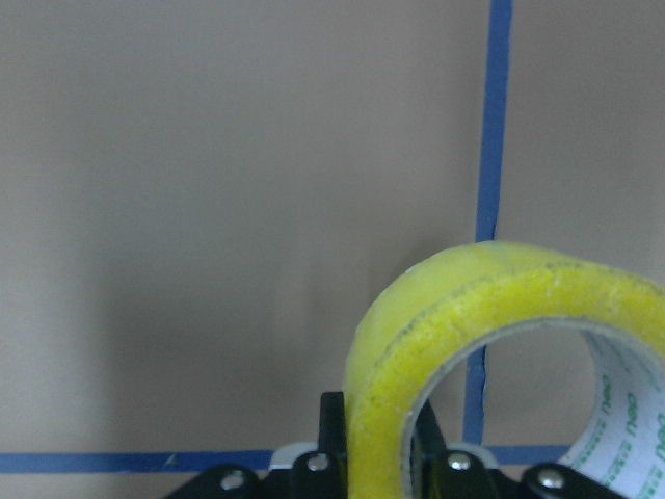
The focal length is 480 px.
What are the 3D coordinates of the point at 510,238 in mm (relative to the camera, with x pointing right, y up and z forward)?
(79, 6, 217)

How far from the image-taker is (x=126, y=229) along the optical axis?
0.665 feet

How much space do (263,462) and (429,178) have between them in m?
0.149

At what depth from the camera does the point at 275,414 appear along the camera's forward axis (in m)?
0.219

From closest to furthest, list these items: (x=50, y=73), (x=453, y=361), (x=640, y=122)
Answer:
(x=453, y=361), (x=50, y=73), (x=640, y=122)

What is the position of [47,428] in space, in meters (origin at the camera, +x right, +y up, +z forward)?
(-0.127, -0.078, 0.211)

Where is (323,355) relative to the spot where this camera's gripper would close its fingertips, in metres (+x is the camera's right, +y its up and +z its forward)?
(-0.018, 0.011, 0.057)

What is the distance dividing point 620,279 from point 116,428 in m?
0.205

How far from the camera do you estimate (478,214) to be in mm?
214

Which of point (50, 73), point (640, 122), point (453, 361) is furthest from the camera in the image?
point (640, 122)

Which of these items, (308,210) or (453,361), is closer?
(453,361)

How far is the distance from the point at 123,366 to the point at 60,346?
27 mm

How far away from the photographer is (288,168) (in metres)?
0.205

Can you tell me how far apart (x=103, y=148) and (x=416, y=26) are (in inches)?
5.48

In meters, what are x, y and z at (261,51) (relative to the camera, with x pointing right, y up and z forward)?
(-0.030, 0.082, 0.198)

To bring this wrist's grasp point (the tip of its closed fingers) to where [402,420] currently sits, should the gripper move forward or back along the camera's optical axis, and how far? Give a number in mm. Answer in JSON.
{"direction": "back", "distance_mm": 33}

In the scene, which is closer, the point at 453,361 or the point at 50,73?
the point at 453,361

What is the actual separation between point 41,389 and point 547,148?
0.245 metres

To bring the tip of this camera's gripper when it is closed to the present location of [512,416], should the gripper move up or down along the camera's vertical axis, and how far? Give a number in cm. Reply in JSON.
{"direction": "down", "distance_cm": 2.1}

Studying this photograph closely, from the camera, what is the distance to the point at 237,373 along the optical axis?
0.215 meters

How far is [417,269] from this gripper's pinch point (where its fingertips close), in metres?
0.057

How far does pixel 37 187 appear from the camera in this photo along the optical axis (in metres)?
0.198

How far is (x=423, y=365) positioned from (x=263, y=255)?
0.103m

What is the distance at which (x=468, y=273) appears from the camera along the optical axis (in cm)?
14.0

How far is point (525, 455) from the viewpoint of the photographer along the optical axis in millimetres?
231

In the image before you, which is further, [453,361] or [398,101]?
[398,101]

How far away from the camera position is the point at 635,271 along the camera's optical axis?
0.224 m
